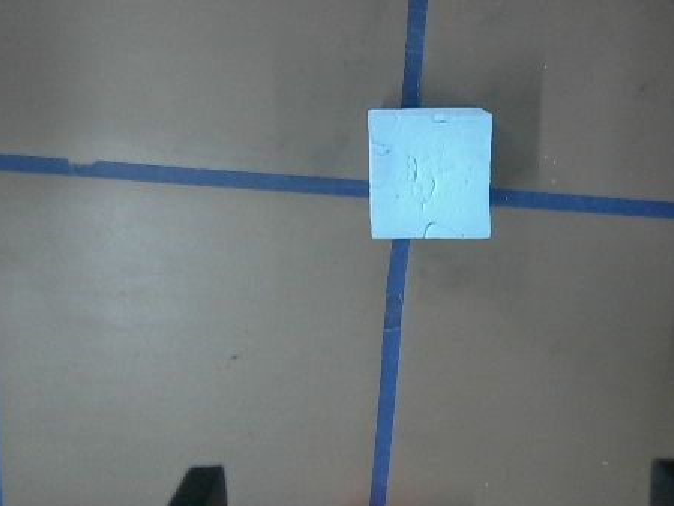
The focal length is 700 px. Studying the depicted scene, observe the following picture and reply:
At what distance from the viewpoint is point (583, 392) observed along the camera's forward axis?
1.363 feet

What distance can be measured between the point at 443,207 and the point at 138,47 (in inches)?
7.42

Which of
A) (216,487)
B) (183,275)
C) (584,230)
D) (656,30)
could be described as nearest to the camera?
(216,487)

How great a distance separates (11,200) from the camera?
0.41 meters

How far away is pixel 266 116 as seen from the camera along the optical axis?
386mm

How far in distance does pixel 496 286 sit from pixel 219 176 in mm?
170

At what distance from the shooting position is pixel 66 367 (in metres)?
0.44

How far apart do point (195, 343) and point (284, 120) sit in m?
0.14

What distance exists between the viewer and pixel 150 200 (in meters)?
0.41

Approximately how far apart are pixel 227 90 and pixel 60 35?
3.70 inches

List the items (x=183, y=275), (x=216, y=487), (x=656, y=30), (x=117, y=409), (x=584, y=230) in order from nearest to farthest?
1. (x=216, y=487)
2. (x=656, y=30)
3. (x=584, y=230)
4. (x=183, y=275)
5. (x=117, y=409)

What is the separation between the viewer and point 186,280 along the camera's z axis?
41.6cm

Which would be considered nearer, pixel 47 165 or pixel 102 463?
pixel 47 165

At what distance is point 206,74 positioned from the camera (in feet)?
1.25

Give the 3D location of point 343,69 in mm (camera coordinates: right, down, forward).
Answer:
(3, -99, 375)

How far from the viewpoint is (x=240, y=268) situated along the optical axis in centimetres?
41.1

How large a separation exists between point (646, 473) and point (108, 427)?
33.5 centimetres

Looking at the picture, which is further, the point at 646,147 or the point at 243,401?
the point at 243,401

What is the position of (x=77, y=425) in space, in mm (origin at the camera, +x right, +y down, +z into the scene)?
(-161, 107, 450)

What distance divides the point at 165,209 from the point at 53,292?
87 millimetres

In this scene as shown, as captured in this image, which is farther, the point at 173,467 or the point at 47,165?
the point at 173,467

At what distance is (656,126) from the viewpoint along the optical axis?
1.208 feet

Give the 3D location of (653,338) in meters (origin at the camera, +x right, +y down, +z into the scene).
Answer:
(0.186, 0.051, 0.402)
